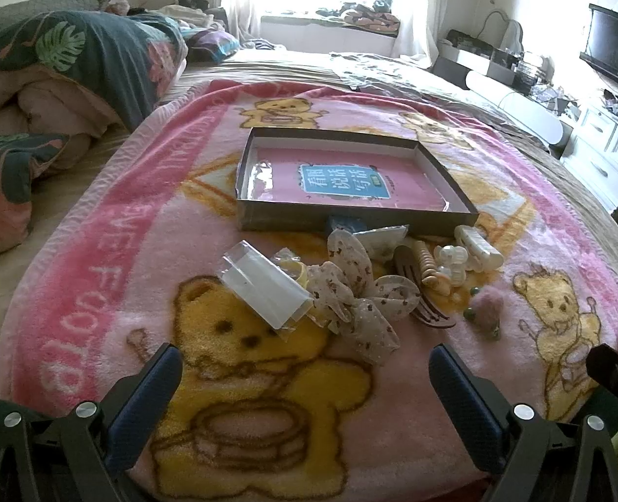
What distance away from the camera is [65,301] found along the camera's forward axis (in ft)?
0.749

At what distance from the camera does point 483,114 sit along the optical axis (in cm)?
91.0

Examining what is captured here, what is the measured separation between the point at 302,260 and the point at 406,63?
6.182 feet

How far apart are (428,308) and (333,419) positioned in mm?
131

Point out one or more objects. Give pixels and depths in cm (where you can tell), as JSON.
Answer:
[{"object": "pink booklet", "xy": [343, 188], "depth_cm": 41.2}, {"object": "pink bear blanket", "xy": [254, 423], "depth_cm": 19.2}, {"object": "clear plastic packet", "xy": [262, 288]}, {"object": "cardboard box", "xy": [254, 208], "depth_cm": 31.4}]

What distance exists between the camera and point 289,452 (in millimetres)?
186

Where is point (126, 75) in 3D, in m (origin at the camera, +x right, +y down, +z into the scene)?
(-0.328, -0.325, 0.409)

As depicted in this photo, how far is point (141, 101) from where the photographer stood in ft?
1.542

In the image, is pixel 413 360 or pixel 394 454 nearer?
pixel 394 454

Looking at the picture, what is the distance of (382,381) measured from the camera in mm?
217

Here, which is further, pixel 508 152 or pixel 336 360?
pixel 508 152

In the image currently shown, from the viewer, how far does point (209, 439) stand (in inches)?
7.17

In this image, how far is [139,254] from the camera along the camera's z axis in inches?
11.48

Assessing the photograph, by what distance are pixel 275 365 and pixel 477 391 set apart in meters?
0.167

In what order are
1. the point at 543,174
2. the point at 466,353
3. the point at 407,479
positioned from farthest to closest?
the point at 543,174
the point at 466,353
the point at 407,479

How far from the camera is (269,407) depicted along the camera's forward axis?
199 millimetres

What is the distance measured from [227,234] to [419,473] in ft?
0.994

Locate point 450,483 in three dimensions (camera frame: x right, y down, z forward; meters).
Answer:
(0.133, 0.210, 0.193)
